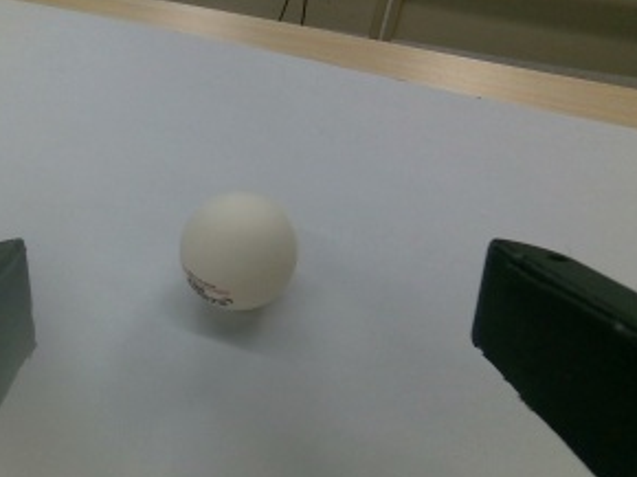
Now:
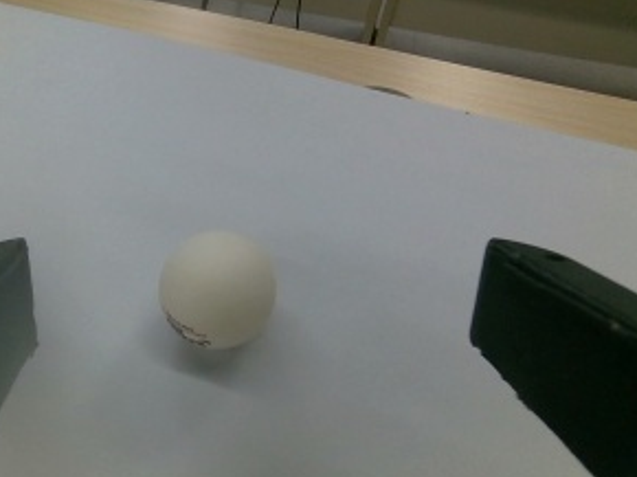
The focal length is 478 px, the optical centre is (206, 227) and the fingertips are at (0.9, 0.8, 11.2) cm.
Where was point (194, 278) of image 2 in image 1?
[217, 235]
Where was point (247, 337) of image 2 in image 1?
[268, 298]
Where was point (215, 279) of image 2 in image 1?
[238, 235]
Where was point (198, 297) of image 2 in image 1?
[222, 253]
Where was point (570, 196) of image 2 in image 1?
[578, 179]
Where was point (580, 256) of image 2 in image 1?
[586, 247]
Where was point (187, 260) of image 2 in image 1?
[210, 220]
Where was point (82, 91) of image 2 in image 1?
[95, 78]
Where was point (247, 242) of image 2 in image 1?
[268, 205]
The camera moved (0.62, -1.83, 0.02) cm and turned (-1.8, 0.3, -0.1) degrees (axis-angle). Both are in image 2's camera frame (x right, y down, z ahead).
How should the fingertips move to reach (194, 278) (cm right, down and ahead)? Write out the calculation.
Match in image 1: (217, 235)
Lens distortion: small
Without the rotation = (217, 235) rotated by (1.8, -0.3, 0.1) degrees = (214, 220)
Disparity in y = 220 − 278 = -58 px
Pixels from centre = 220 − 227 = -7 px
Depth = (focal length × move down − pixels from centre × move ahead) / disparity = (478 × (-1.83) − (-7) × 0.02) / (-58) = (-874.74 − (-0.14)) / (-58) = -874.6 / (-58) = 15.1 cm
Right of the camera = (x − centre x) × depth / focal length = (194 − 206) × 15.1 / 478 = -0.4 cm
Down from the camera = (y − centre y) × depth / focal length = (278 − 227) × 15.1 / 478 = 1.6 cm
From the fingertips = (right, down, depth) − fingertips = (-0.4, 1.6, 15.1) − (0.9, 0.8, 11.2) = (-1.3, 0.8, 3.9) cm
Between the fingers? no
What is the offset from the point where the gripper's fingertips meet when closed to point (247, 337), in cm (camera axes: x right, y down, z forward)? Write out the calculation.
Match in image 1: (268, 298)
Lens distortion: small
Without the rotation = (268, 298) rotated by (1.8, -0.3, 0.1) degrees = (265, 283)
Disparity in y = 283 − 337 = -54 px
Pixels from centre = 283 − 227 = 56 px
Depth = (focal length × move down − pixels from centre × move ahead) / disparity = (478 × (-1.83) − 56 × 0.02) / (-54) = (-874.74 − 1.12) / (-54) = -875.86 / (-54) = 16.2 cm
Right of the camera = (x − centre x) × depth / focal length = (247 − 206) × 16.2 / 478 = 1.4 cm
Down from the camera = (y − centre y) × depth / focal length = (337 − 227) × 16.2 / 478 = 3.7 cm
From the fingertips = (right, down, depth) − fingertips = (1.4, 3.7, 16.2) − (0.9, 0.8, 11.2) = (0.5, 2.9, 5.0) cm
Between the fingers? no
